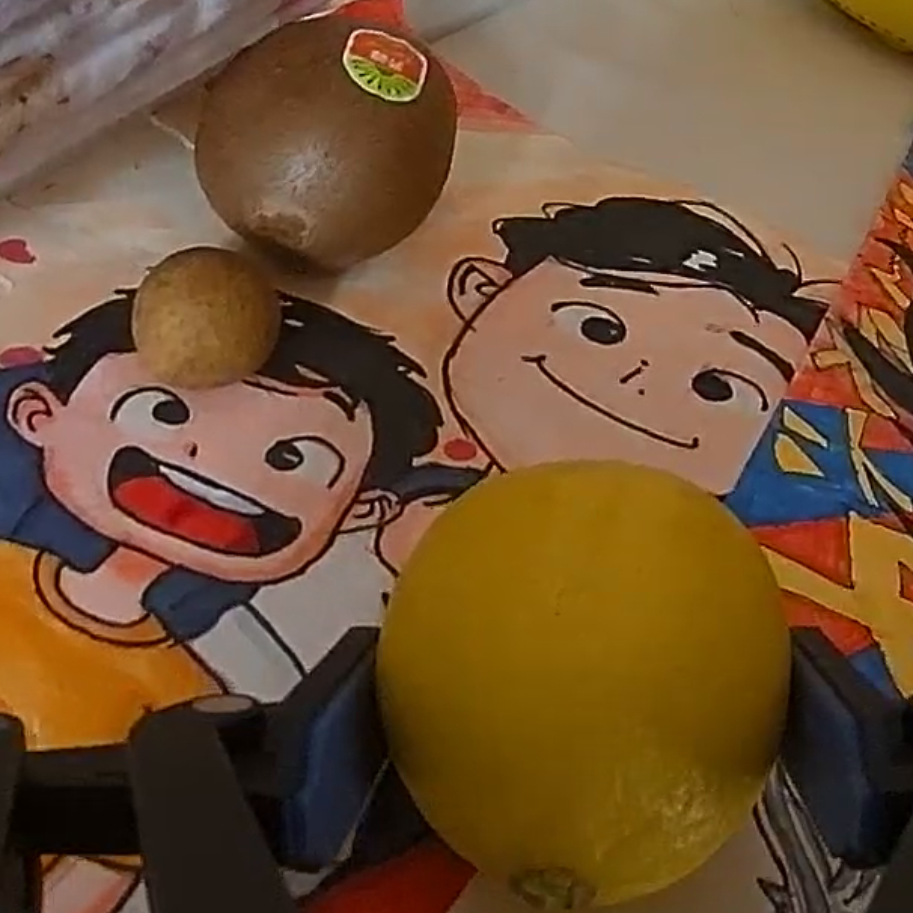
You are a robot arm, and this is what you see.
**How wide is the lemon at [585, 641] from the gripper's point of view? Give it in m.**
Approximately 0.050 m.

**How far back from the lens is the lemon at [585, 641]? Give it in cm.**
Approximately 12.3 cm.

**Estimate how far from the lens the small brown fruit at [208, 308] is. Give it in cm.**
Approximately 19.4 cm.

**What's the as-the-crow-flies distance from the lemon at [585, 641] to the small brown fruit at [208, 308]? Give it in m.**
Approximately 0.107 m.

